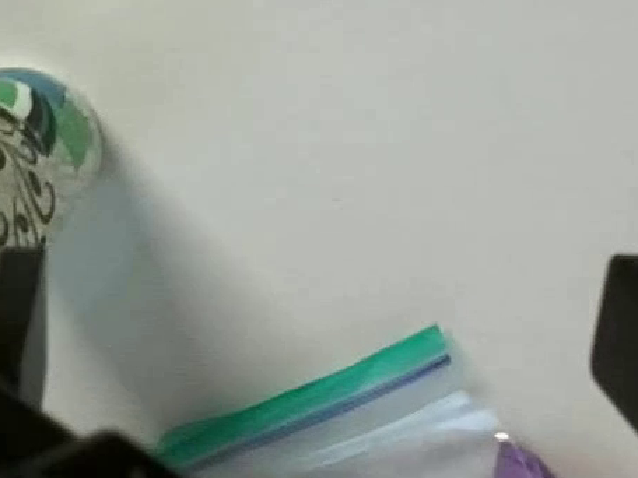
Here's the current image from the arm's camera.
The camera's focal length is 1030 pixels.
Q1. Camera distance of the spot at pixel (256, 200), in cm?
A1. 37.3

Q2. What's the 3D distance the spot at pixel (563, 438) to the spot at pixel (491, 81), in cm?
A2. 13.4

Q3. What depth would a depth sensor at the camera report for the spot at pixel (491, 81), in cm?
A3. 34.0

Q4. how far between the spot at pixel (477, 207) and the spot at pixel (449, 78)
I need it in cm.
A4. 4.6

